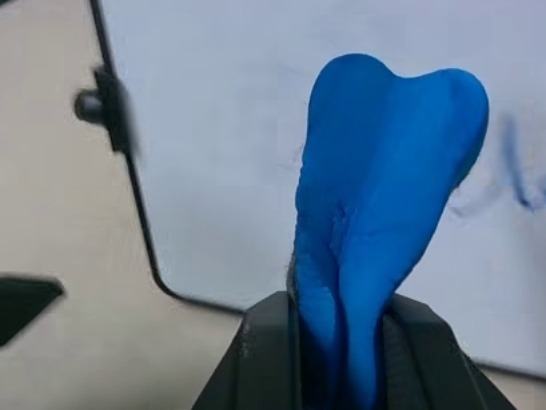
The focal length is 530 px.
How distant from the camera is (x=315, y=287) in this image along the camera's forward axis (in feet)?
0.274

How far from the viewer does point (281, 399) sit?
64 mm

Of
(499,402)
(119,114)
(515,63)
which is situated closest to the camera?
(499,402)

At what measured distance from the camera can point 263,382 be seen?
0.217 feet

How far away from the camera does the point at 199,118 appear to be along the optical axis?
19.6 centimetres

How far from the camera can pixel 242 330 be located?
75 mm

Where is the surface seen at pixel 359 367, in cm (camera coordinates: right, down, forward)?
(1.3, 2.5, 7.9)

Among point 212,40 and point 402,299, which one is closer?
point 402,299

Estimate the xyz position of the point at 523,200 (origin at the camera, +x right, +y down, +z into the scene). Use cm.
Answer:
(8.2, -0.1, 17.2)

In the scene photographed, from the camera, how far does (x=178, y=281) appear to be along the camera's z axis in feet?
0.805

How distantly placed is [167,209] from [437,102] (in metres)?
0.148

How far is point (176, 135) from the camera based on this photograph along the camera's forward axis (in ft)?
0.667

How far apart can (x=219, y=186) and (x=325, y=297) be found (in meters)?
0.132

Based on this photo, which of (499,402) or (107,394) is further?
(107,394)

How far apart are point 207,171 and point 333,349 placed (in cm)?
13.7

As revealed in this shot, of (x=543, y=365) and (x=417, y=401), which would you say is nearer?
(x=417, y=401)

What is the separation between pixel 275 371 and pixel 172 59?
14.5 centimetres

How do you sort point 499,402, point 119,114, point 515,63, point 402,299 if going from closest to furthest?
point 499,402 < point 402,299 < point 515,63 < point 119,114

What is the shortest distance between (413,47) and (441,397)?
0.396ft

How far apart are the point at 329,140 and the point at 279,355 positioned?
0.144 ft

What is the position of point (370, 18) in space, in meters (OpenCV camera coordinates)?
(0.029, -0.055, 0.161)

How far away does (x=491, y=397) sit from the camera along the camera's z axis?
0.217 feet

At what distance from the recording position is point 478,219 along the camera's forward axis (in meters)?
0.180
